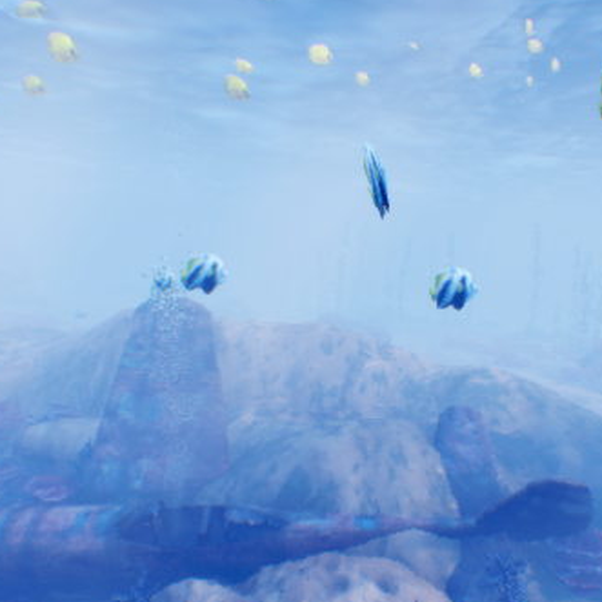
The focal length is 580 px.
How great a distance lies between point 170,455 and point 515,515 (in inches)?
265

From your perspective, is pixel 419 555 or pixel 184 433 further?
pixel 184 433

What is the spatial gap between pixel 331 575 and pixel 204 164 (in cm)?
5162

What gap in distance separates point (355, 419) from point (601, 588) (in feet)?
17.2

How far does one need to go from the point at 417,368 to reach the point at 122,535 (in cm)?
848

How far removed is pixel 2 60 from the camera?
95.5 feet

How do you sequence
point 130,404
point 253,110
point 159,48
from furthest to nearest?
point 253,110
point 159,48
point 130,404

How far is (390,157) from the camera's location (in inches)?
1727

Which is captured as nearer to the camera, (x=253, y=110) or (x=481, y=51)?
(x=481, y=51)

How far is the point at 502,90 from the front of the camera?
25147mm

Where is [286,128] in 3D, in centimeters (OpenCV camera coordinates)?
(-55, -1021, 3727)

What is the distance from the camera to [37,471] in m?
13.5

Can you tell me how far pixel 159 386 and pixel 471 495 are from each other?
7061 millimetres

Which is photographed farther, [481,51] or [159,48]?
[159,48]

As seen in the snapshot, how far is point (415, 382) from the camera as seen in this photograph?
1448 centimetres

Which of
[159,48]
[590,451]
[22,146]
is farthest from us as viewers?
[22,146]

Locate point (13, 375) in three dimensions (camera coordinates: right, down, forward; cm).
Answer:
(-808, 230, 1793)

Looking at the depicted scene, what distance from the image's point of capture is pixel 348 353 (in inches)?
604

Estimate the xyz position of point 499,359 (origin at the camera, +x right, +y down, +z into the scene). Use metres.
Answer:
(10.83, 3.23, 30.17)

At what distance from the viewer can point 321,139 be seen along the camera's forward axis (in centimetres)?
3960

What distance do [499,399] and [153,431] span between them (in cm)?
769

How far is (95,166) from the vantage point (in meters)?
65.1

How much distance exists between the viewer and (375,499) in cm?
934
